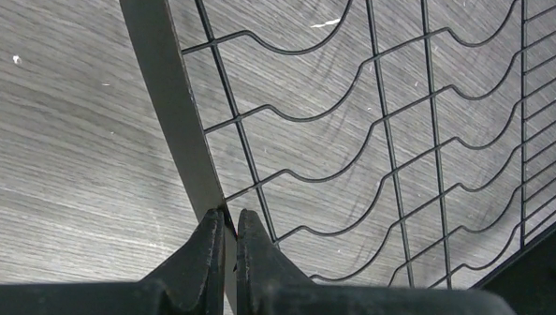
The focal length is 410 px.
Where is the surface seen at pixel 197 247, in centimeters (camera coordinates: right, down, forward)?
(-2.0, 2.3, 10.0)

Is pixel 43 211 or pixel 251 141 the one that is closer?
pixel 43 211

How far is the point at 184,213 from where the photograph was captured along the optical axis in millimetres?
209

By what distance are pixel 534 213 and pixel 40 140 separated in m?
0.419

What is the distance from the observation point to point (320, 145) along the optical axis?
0.248 meters

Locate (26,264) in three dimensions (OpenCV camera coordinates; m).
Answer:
(-0.115, 0.049, 0.172)

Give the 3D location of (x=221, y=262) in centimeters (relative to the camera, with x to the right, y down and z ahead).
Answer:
(-1.6, 2.9, 10.9)

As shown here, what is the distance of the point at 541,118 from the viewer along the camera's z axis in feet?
1.211

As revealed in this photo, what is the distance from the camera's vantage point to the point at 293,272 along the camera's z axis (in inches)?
3.39

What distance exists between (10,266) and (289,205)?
15.0 cm

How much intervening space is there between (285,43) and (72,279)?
0.531ft

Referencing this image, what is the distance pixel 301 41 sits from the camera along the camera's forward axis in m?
0.224

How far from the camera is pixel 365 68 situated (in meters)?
0.252

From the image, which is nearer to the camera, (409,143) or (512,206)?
(409,143)

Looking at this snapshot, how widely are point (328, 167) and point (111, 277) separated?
0.140m

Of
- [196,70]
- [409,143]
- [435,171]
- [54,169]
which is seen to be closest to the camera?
[54,169]

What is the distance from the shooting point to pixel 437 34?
278 millimetres

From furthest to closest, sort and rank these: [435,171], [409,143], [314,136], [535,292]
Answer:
[535,292] → [435,171] → [409,143] → [314,136]

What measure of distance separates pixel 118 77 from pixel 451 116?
9.24 inches

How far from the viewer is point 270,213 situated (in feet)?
0.786

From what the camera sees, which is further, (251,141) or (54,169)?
(251,141)

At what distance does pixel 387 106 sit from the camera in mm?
270

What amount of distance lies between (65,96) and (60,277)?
0.087 metres
